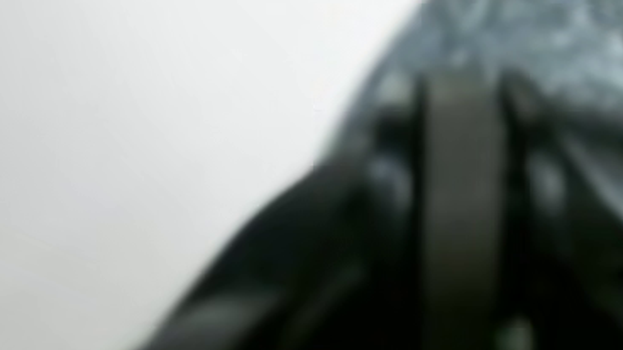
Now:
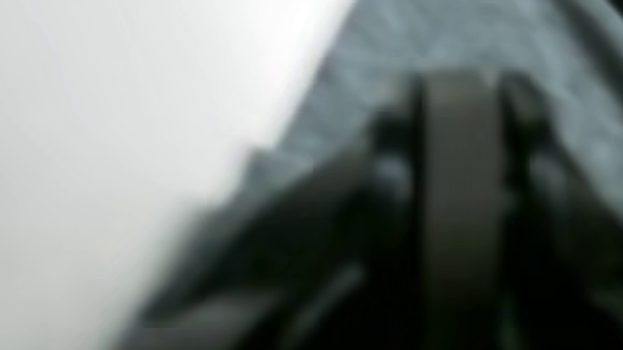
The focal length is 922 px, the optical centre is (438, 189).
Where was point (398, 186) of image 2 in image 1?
on the gripper
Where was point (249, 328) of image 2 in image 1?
on the gripper
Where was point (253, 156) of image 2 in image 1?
out of view
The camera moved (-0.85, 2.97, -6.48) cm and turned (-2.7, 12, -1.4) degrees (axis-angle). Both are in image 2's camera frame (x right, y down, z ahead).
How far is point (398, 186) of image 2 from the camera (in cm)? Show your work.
Same point in image 1: it moves with the camera, so can't triangulate
Estimated depth ≈ 10.1 cm
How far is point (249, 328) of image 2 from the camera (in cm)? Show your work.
Same point in image 1: it moves with the camera, so can't triangulate
Estimated depth ≈ 7.7 cm
